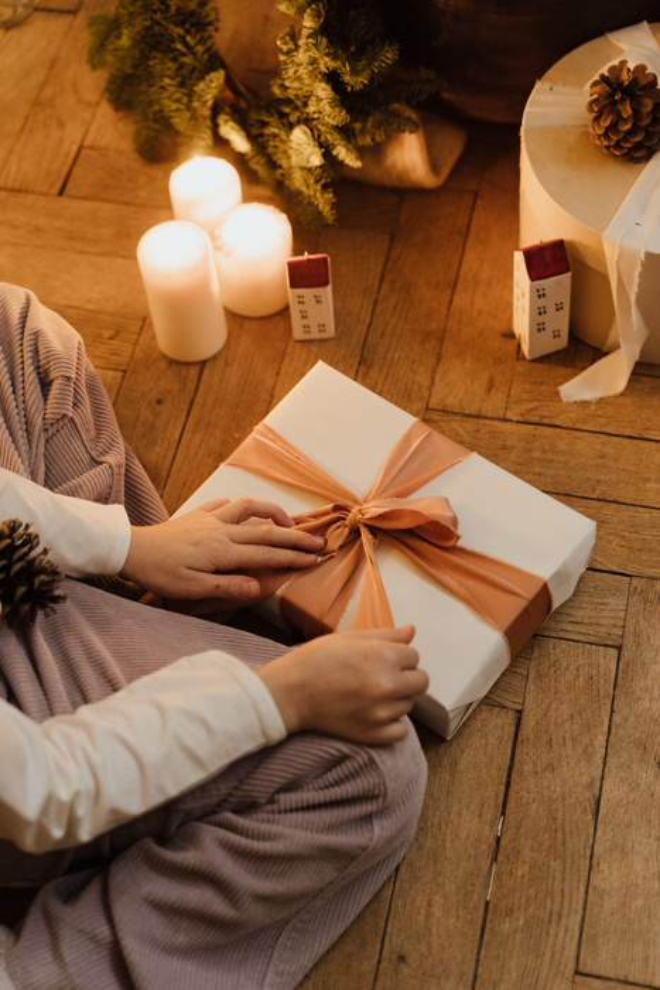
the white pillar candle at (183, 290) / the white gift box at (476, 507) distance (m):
0.3
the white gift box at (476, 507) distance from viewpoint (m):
1.3
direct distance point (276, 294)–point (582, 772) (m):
0.5
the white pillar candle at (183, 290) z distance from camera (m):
1.4
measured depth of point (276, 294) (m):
1.5
